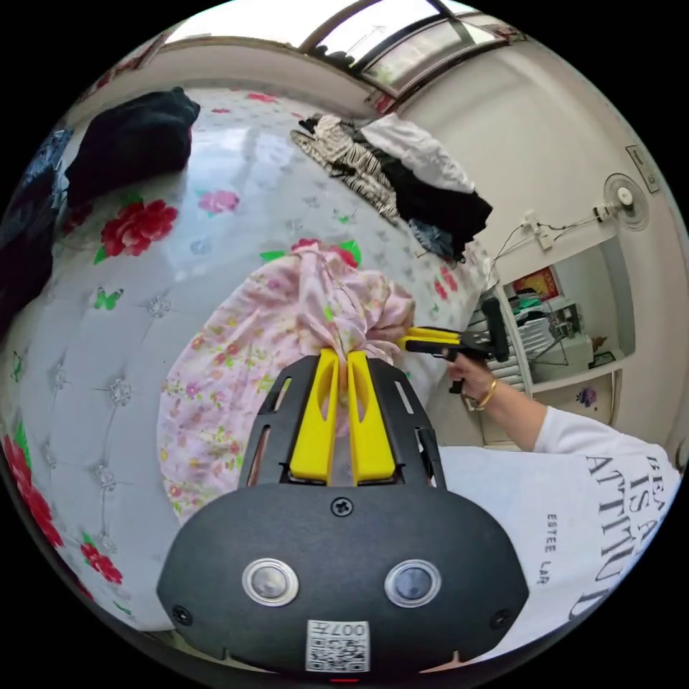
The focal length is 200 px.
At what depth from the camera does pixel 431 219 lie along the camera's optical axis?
0.82m

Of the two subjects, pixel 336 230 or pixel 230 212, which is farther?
pixel 336 230

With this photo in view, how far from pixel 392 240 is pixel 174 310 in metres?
0.71

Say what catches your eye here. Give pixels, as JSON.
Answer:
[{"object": "white flowered mattress", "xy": [179, 230]}, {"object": "pink floral skirt", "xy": [237, 359]}]

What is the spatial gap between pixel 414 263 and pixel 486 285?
137.1 cm

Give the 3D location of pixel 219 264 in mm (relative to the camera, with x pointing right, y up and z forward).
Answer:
(-232, 157, 310)

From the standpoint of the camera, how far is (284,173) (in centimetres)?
46.7

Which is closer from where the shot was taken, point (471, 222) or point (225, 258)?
point (225, 258)

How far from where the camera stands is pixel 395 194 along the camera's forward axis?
0.75 meters

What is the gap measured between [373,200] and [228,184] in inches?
21.73

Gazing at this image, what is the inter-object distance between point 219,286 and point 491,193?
93.35 inches

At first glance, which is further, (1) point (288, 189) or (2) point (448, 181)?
(2) point (448, 181)

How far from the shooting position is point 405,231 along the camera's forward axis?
776 mm

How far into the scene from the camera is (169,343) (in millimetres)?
236

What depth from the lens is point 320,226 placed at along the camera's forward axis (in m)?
0.48

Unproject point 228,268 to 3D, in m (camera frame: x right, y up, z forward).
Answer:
(-0.216, 0.150, 0.318)

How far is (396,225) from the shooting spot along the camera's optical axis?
745 mm

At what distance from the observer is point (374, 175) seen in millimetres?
684
